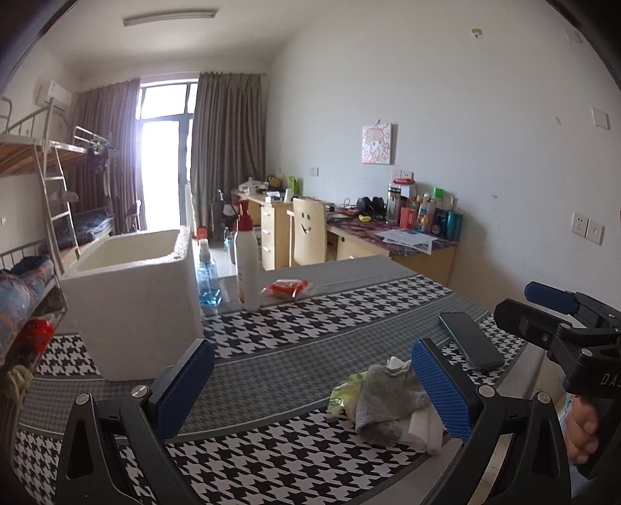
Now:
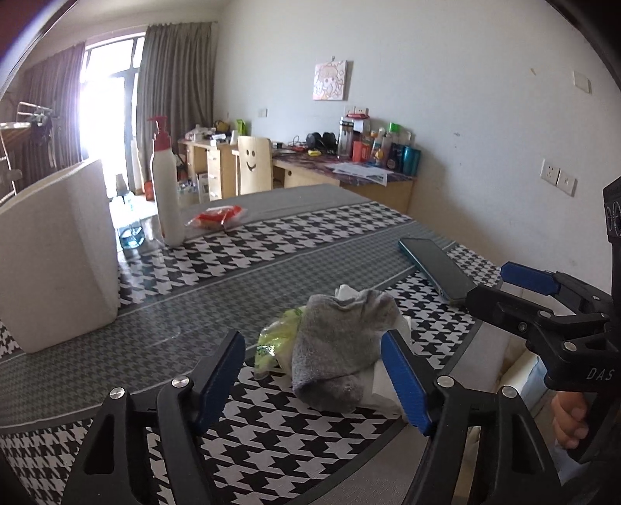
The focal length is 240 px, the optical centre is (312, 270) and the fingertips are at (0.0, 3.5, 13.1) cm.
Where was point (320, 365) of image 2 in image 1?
[375, 413]
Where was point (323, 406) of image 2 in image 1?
[374, 441]
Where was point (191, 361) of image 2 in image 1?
[277, 407]
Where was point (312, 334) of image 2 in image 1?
[371, 392]
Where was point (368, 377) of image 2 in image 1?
[405, 423]
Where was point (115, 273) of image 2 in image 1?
[201, 330]
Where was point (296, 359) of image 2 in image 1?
[359, 408]
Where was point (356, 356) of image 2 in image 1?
[399, 409]
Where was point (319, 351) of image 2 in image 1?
[375, 404]
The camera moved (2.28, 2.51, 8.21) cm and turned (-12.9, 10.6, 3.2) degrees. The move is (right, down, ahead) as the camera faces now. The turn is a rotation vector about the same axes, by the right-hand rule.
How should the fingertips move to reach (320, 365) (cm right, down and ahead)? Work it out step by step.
Match in image 1: (375, 413)
Lens distortion: too large to triangulate
Estimated depth: about 14.8 cm
Right of the camera: about 0.5 cm
Down from the camera: about 6.2 cm
Offset = (right, down, depth) - fingertips = (0.5, 6.2, 14.8) - (0.0, 3.5, 13.1) = (0.5, 2.7, 1.7) cm
If I closed now, would that point be between the fingertips? no
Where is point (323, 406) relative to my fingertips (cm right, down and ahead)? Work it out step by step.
Match in image 1: (374, 441)
Lens distortion: too large to triangulate
Estimated depth: about 14.6 cm
Right of the camera: about 0.8 cm
Down from the camera: about 9.4 cm
Offset = (right, down, depth) - fingertips = (0.8, 9.4, 14.6) - (0.0, 3.5, 13.1) = (0.8, 5.9, 1.5) cm
If I closed now, would that point be between the fingertips? no
